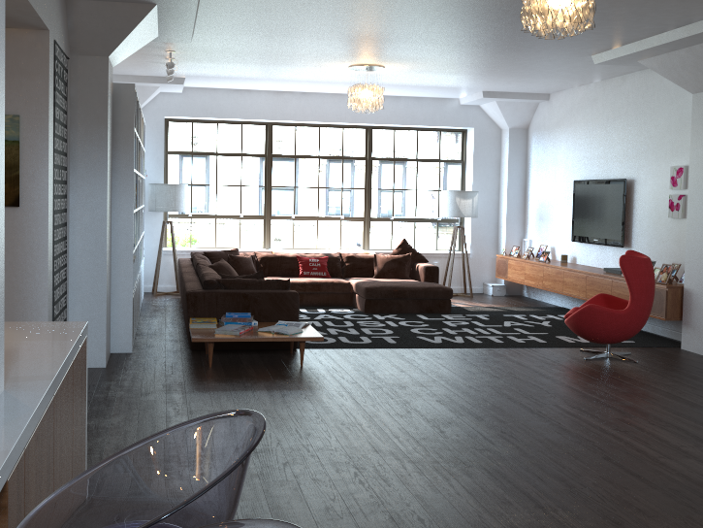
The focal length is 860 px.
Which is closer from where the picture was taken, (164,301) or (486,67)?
(486,67)

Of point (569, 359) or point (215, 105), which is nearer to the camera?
point (569, 359)

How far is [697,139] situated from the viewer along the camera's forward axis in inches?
337

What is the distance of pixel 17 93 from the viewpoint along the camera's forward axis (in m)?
5.53

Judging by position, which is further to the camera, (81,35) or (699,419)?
(81,35)

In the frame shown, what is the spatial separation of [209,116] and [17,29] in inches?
274

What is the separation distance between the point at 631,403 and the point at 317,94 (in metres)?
7.72

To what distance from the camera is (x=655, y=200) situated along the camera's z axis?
32.2 feet

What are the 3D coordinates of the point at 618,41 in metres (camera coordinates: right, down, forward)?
(2.54, -2.13, 8.29)

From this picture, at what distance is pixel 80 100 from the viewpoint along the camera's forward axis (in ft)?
22.4

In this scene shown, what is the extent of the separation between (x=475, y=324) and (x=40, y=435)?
8.02 metres

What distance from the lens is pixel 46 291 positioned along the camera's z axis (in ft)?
18.6

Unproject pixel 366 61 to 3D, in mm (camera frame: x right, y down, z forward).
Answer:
(164, -2301, 9747)

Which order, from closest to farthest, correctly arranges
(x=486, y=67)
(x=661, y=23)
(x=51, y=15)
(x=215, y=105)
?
(x=51, y=15)
(x=661, y=23)
(x=486, y=67)
(x=215, y=105)

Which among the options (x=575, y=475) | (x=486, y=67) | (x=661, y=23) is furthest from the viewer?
(x=486, y=67)

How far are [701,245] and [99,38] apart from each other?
591 cm

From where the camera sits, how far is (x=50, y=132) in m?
5.69

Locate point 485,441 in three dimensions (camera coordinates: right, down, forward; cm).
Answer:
(80, 106, 525)

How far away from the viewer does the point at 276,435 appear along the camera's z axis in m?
5.22

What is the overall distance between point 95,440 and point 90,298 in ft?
7.26

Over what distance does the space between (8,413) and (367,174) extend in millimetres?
11285

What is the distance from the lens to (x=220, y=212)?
12919mm

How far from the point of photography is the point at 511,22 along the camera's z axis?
24.6 ft
